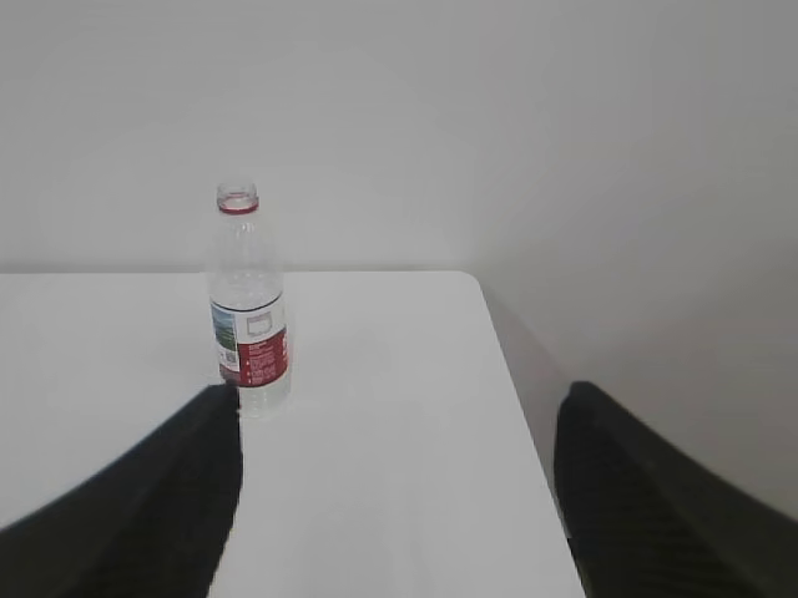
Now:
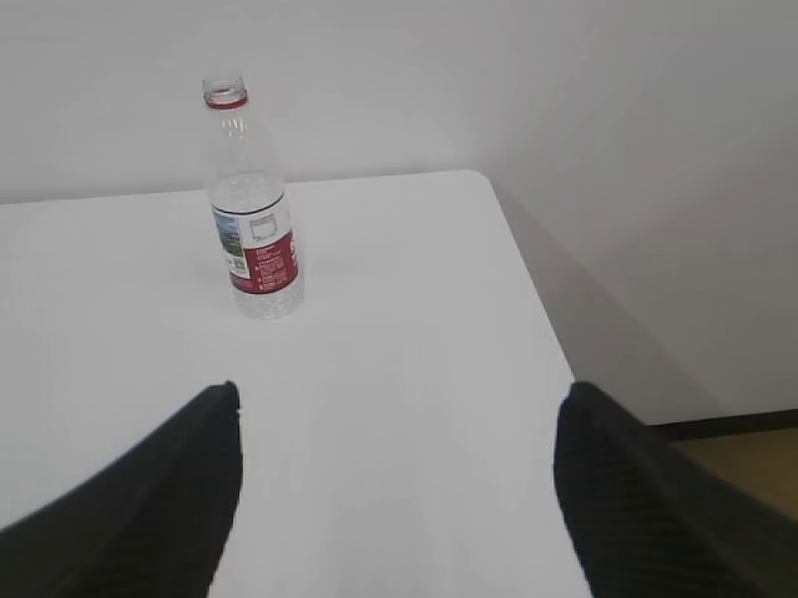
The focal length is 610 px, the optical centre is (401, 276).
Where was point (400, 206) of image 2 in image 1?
[391, 302]
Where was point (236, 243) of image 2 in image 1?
[230, 337]
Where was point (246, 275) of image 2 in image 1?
[236, 369]
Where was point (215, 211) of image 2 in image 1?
[213, 305]
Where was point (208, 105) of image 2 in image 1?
[220, 209]
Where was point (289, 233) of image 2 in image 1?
[283, 330]
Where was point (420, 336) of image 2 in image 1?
[404, 440]
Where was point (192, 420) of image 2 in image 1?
on the gripper
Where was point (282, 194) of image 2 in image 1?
[280, 294]
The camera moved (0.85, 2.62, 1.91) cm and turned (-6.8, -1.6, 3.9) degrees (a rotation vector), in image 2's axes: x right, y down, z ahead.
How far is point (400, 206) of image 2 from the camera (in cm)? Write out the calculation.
In image 1: (391, 302)
Lens distortion: small
With the camera's turn undone = (391, 302) rotated by (6.8, 1.6, -3.9) degrees = (407, 230)
Parallax in y = 230 - 206 = 24 px
Pixels from centre = 230 - 276 = -46 px
Depth = (focal length × move down - pixels from centre × move ahead) / parallax = (610 × 2.62 - (-46) × 1.91) / 24 = (1598.2 - (-87.86)) / 24 = 1686.06 / 24 = 70.3 cm
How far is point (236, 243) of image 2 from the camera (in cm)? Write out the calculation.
In image 1: (230, 337)
Lens distortion: small
With the camera's turn undone = (230, 337) rotated by (6.8, 1.6, -3.9) degrees = (251, 275)
Parallax in y = 275 - 243 = 32 px
Pixels from centre = 275 - 276 = -1 px
Depth = (focal length × move down - pixels from centre × move ahead) / parallax = (610 × 2.62 - (-1) × 1.91) / 32 = (1598.2 - (-1.91)) / 32 = 1600.11 / 32 = 50.0 cm
